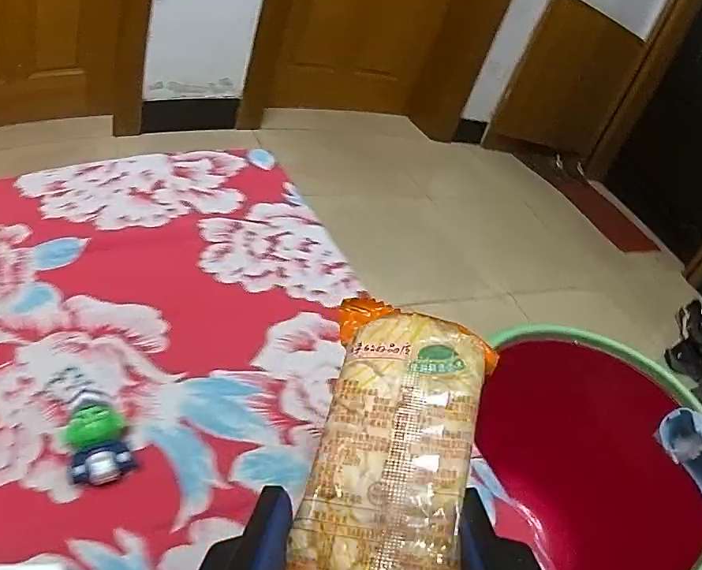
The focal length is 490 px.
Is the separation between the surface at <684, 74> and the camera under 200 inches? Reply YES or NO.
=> YES
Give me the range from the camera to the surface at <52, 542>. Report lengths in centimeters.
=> 14.6 centimeters
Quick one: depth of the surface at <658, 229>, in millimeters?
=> 2228 millimeters
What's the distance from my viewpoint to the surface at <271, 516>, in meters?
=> 0.097 meters
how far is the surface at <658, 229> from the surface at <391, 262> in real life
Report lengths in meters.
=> 1.794 meters
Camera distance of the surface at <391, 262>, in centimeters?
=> 131.9 centimeters
